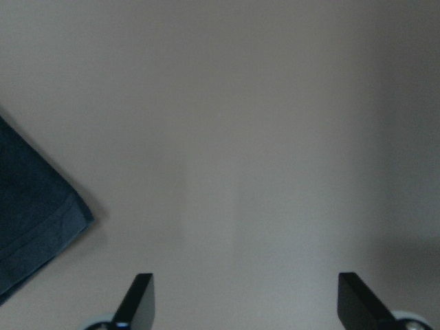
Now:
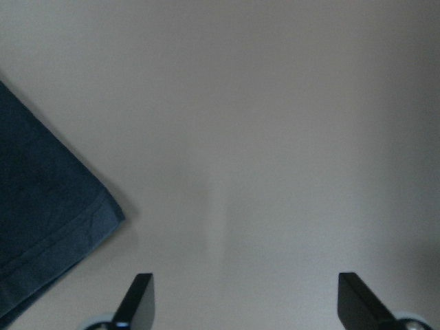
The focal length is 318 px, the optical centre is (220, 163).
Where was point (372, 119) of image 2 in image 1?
[333, 122]
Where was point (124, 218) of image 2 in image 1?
[92, 219]
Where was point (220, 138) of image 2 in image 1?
[186, 141]
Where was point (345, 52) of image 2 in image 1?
[306, 58]
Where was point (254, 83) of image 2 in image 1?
[219, 89]
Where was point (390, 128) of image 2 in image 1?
[349, 130]
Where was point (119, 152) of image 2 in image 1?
[88, 156]
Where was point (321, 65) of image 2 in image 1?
[283, 71]
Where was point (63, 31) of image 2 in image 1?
[34, 41]
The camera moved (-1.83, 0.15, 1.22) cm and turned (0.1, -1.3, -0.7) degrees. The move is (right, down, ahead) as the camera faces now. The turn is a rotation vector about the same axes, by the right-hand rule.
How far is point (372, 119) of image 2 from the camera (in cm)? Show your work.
Same point in image 1: (333, 122)
Lens distortion: small
Without the rotation = (333, 122) rotated by (-0.1, 1.3, 0.7) degrees = (342, 124)
Disparity in x = 342 − 372 = -30 px
Pixels from centre = 342 − 220 = 122 px
Depth = (focal length × move right − pixels from centre × move ahead) ÷ disparity = (318 × (-1.83) − 122 × 1.22) ÷ (-30) = (-581.94 − 148.84) ÷ (-30) = -730.78 ÷ (-30) = 24.4 cm
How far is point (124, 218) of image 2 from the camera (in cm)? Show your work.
Same point in image 1: (92, 219)
Lens distortion: small
Without the rotation = (92, 219) rotated by (-0.1, 1.3, 0.7) degrees = (100, 218)
Disparity in x = 100 − 124 = -24 px
Pixels from centre = 100 − 220 = -120 px
Depth = (focal length × move right − pixels from centre × move ahead) ÷ disparity = (318 × (-1.83) − (-120) × 1.22) ÷ (-24) = (-581.94 − (-146.4)) ÷ (-24) = -435.54 ÷ (-24) = 18.1 cm
